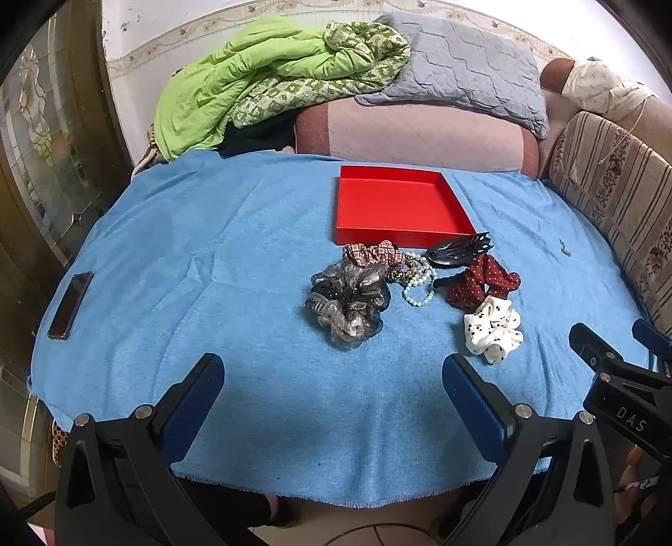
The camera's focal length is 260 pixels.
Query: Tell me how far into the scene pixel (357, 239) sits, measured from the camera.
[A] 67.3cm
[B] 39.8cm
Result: B
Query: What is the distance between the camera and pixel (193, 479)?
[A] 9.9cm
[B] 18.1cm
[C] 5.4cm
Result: B
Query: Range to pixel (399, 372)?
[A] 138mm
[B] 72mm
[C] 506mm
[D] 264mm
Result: D
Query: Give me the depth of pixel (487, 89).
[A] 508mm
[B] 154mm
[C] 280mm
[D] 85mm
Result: A
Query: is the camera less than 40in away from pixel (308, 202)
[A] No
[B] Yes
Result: B
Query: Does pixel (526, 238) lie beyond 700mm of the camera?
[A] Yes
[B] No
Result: B
